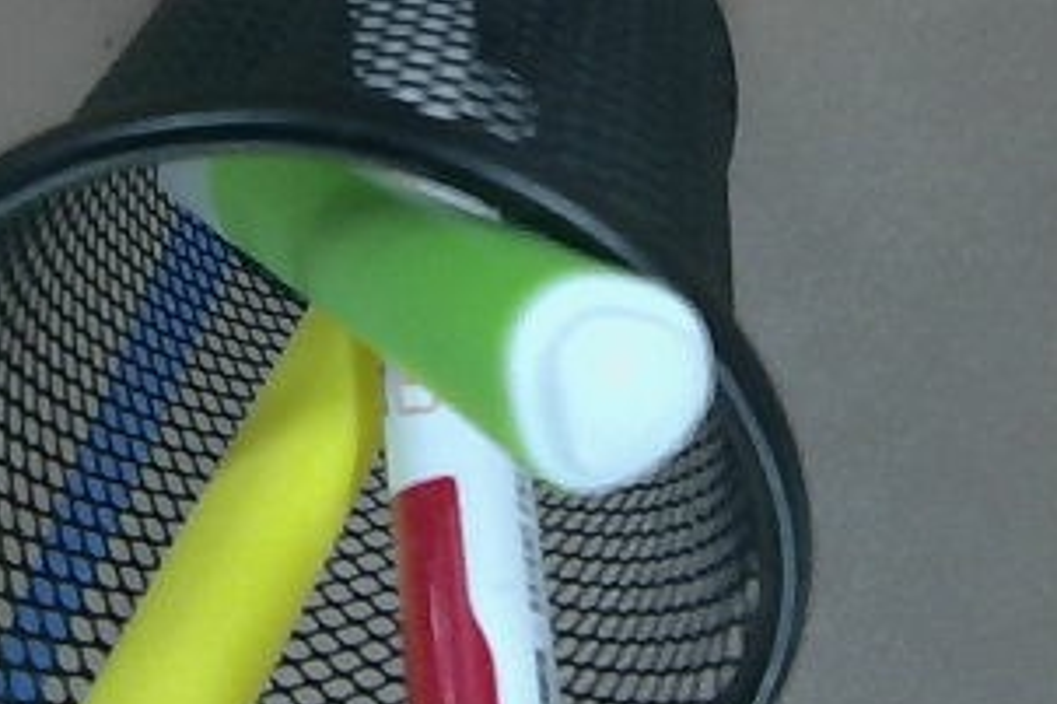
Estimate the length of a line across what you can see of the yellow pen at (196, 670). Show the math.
True size ≈ 1.3 cm
Edge pixels: (126, 629), (253, 703)
Apparent size = √((253 − 126)² + (703 − 629)²) = 147 px
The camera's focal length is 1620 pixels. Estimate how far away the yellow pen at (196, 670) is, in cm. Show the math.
Distance from the camera = focal length × true size / apparent size = 1620 × 1.3 / 147 = 14.3 cm
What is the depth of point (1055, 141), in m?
0.223
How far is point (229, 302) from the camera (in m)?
0.229
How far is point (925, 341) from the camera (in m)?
0.238
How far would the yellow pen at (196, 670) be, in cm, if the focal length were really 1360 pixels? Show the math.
Distance from the camera = focal length × true size / apparent size = 1360 × 1.3 / 147 = 12.0 cm
